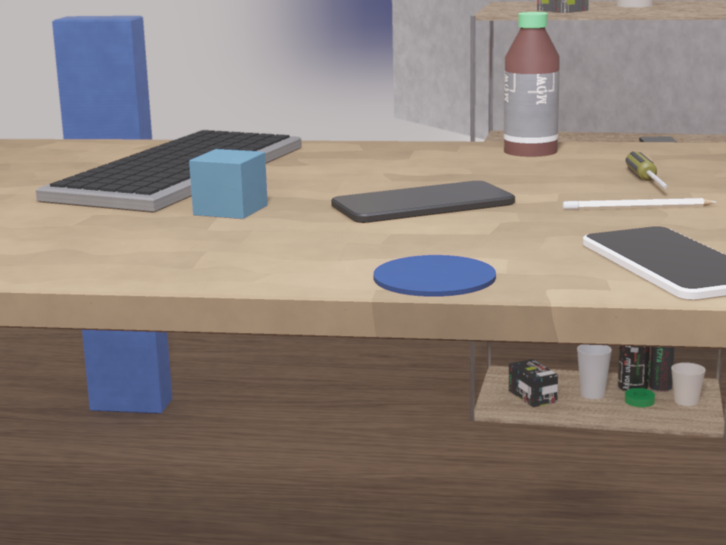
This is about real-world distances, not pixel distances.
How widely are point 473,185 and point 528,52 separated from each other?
0.667 feet

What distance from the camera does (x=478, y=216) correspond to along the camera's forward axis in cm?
106.2

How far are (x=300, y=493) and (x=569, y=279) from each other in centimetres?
166.2

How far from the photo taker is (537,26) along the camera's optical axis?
1.265 m

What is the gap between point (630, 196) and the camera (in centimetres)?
111.8

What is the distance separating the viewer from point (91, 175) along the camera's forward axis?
1.182 m

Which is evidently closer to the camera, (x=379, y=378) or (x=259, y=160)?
(x=259, y=160)

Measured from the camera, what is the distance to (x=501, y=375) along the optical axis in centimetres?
301.5

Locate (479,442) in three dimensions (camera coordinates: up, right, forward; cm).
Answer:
(-37.1, 25.4, 267.4)

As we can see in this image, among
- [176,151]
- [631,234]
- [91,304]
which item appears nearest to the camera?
[91,304]

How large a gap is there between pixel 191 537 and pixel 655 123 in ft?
10.531

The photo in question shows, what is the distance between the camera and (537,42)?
1.266 m

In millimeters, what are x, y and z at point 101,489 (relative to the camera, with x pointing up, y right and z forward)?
(-444, -535, 2505)

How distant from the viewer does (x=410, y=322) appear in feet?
2.806

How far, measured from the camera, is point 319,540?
2.285 meters

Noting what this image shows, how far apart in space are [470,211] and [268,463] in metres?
1.615

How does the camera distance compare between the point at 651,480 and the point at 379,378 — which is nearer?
the point at 651,480
